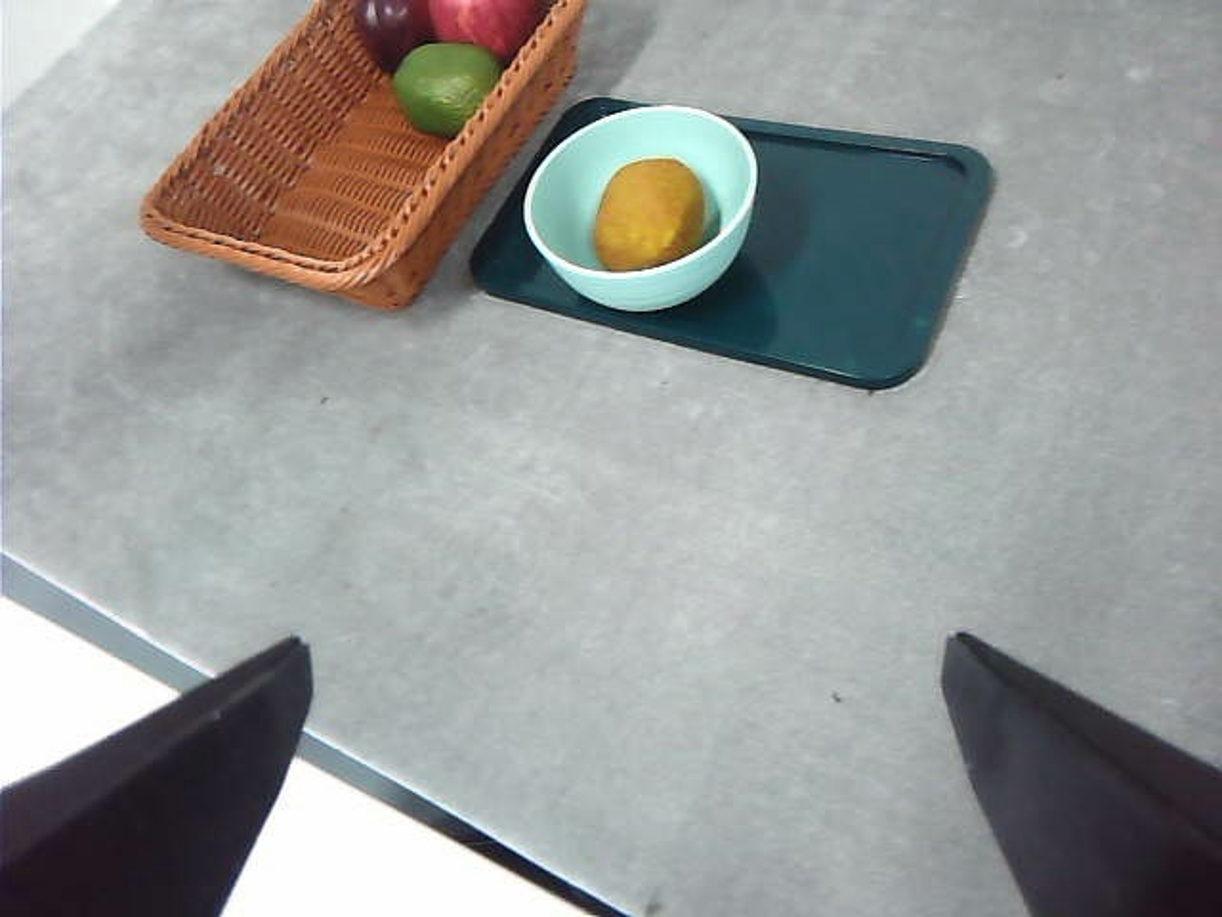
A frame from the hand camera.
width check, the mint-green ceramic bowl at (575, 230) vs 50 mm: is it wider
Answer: yes
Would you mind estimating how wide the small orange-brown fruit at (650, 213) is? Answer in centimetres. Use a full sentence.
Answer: Measured across, the small orange-brown fruit at (650, 213) comes to 5.7 cm.
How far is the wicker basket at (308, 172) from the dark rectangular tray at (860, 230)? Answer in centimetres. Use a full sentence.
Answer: From the wicker basket at (308, 172) to the dark rectangular tray at (860, 230) it is 36.8 cm.
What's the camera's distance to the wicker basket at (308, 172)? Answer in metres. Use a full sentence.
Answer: The distance from the camera to the wicker basket at (308, 172) is 0.584 m.
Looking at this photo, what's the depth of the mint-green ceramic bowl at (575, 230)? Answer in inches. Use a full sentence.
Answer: In this image, the depth of the mint-green ceramic bowl at (575, 230) is roughly 18.8 in.
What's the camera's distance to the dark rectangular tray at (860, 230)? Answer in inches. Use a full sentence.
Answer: Looking through the camera, the dark rectangular tray at (860, 230) is about 18.3 in away.
